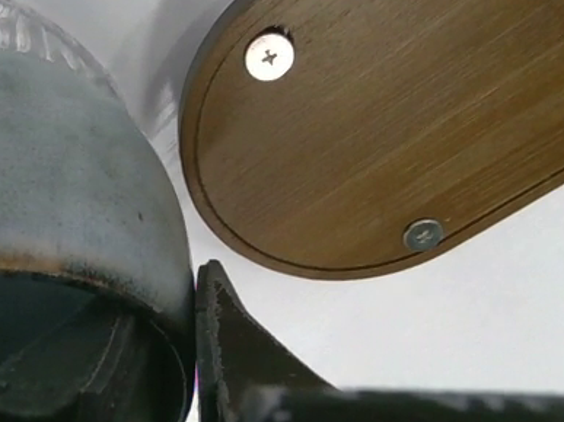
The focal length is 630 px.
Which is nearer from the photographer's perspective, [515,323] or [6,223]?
[6,223]

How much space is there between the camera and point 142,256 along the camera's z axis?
0.11m

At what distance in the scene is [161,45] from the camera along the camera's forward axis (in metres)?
0.17

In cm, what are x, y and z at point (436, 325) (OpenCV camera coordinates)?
(6.0, 4.5, 26.1)

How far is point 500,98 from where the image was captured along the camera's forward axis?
0.17 meters

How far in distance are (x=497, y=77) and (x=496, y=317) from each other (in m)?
0.13

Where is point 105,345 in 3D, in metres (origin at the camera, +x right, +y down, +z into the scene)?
(-0.026, 0.020, 0.090)

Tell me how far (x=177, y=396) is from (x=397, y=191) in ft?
0.29

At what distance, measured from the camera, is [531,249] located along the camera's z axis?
0.798 feet

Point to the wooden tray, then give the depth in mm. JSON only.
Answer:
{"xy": [504, 60], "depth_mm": 161}

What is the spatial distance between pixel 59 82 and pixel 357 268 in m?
0.11

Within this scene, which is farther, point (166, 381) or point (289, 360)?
point (166, 381)

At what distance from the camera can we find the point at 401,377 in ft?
0.91

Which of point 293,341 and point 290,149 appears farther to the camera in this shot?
point 293,341

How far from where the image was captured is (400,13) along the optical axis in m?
0.15

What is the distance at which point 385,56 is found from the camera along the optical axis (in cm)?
15.4

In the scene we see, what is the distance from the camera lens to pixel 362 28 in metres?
0.15

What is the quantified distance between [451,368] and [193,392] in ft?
0.60
